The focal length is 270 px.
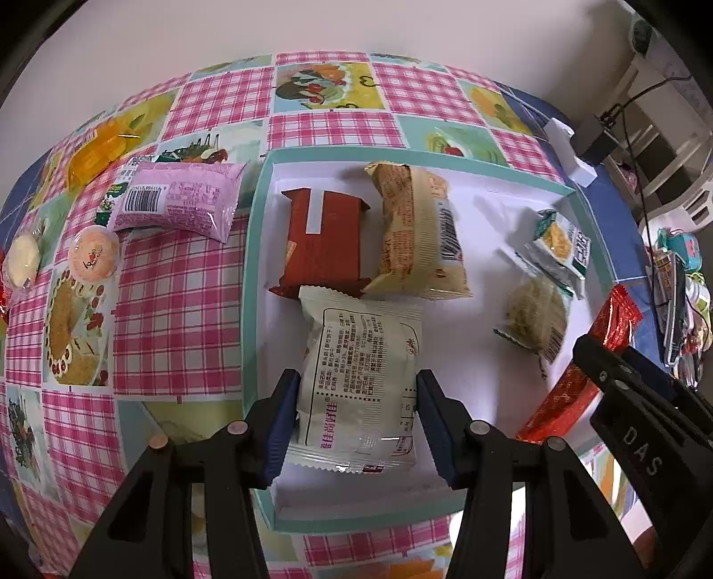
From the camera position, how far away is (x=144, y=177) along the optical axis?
0.135m

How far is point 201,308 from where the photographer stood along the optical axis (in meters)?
0.156

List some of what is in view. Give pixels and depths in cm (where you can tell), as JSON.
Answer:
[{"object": "round peach snack", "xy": [94, 258]}, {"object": "white snack packet", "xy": [361, 379], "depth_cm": 11.1}, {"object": "dark red packet", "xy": [323, 236], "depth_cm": 14.8}, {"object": "orange packet", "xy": [96, 149]}, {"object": "round white snack", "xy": [22, 263]}, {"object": "teal-rimmed white tray", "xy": [256, 209], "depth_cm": 15.1}]

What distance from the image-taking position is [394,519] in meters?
0.109

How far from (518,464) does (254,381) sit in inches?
4.71

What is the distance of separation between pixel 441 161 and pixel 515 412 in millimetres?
192

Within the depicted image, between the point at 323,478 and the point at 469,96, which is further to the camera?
the point at 469,96

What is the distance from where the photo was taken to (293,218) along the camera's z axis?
150 mm

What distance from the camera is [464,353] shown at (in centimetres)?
16.3

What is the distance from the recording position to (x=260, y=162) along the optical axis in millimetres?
195

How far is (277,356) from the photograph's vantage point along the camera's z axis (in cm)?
14.9

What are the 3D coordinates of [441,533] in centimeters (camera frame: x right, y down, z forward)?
(5.7, 15.0, 12.7)

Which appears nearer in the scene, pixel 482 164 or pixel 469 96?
pixel 482 164

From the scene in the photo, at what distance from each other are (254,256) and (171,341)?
8.0 centimetres

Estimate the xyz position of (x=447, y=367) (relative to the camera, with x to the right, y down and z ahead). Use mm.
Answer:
(56, 38, 159)

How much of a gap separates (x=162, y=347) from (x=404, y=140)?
262 mm

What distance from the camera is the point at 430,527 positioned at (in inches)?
5.07
